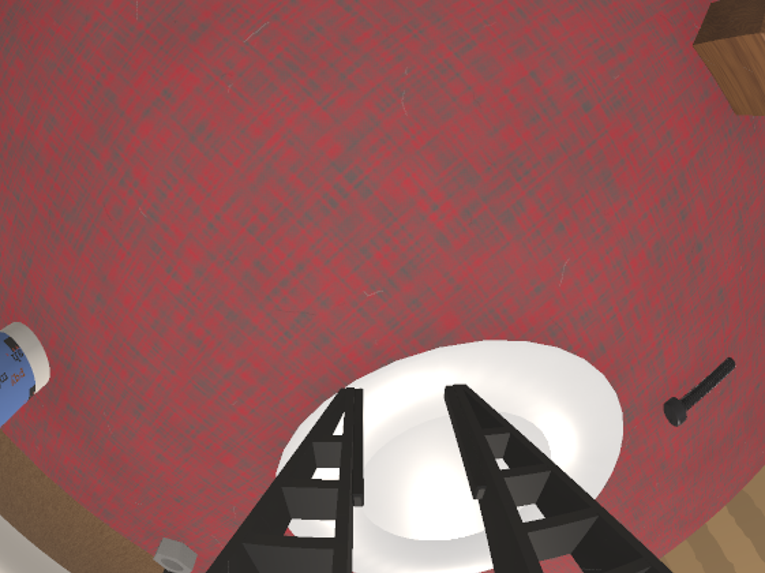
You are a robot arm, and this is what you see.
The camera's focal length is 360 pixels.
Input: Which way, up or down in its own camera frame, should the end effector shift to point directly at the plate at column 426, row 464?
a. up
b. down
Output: b.
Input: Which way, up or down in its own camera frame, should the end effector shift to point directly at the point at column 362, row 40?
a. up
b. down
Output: a.
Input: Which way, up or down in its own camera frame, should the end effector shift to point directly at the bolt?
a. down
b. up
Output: a.
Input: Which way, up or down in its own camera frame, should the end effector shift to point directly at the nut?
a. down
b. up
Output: a.
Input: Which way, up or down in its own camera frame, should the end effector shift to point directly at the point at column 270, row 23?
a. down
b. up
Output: b.
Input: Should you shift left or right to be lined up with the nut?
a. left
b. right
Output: a.
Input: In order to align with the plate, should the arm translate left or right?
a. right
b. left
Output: a.
